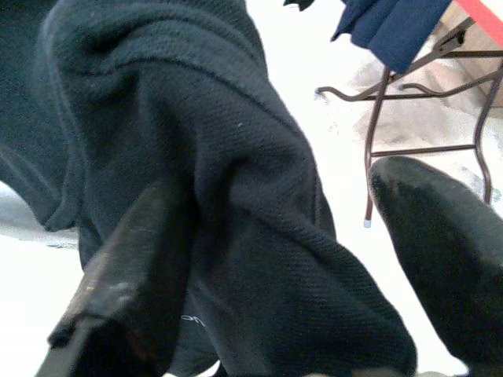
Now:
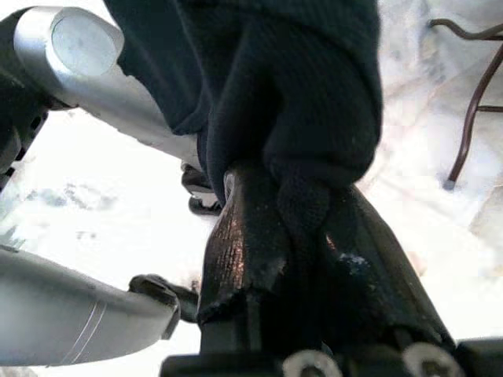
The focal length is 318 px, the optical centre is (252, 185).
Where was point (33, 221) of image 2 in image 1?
out of view
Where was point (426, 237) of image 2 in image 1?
hidden
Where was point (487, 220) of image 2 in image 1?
hidden
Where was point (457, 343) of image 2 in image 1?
on the gripper
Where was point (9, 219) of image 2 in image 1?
out of view
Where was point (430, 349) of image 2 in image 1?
on the gripper
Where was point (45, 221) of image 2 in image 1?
out of view
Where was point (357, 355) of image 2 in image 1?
on the gripper
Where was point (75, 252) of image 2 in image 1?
out of view
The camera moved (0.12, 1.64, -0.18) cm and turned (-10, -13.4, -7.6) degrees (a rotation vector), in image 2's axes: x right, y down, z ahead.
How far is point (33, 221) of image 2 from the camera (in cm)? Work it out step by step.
Match in image 1: out of view, so can't triangulate
Depth: about 88.0 cm
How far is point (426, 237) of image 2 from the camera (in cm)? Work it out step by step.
Match in image 1: hidden, so can't triangulate
Depth: about 84.6 cm
